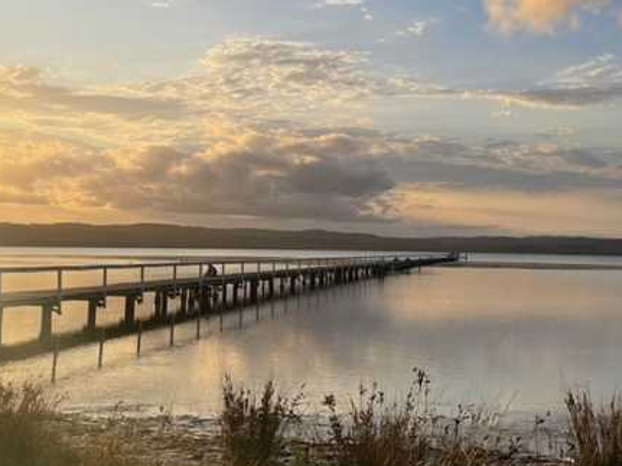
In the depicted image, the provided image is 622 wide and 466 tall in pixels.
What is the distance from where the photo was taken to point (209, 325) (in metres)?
43.1

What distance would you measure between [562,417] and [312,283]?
52347 mm

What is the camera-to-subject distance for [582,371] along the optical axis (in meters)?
30.0

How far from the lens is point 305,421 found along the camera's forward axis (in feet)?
62.6

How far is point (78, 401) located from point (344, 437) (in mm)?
13453

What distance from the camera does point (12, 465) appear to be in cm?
719

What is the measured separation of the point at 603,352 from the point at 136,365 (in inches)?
669

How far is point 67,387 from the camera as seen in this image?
24122mm

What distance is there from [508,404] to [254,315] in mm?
28323

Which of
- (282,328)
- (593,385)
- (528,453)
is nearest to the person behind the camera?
(528,453)

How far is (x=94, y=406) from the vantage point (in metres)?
20.9

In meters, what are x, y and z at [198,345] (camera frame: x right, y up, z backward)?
(-3.93, -3.90, -34.95)

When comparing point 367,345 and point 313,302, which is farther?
point 313,302

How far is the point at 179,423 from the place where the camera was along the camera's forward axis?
18487 millimetres

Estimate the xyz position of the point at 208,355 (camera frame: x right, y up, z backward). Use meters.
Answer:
(-3.27, -3.89, -32.02)

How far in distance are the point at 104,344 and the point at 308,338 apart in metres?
8.24

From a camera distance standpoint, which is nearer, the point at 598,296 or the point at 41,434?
the point at 41,434

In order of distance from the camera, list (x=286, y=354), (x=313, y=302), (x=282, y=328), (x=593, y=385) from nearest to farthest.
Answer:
(x=593, y=385) < (x=286, y=354) < (x=282, y=328) < (x=313, y=302)

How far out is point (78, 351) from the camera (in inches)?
1253

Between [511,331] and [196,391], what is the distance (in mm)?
21849

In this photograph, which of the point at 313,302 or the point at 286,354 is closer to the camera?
the point at 286,354

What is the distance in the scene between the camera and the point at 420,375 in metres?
10.2

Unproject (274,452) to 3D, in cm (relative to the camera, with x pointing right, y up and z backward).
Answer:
(-38, -232, -1070)
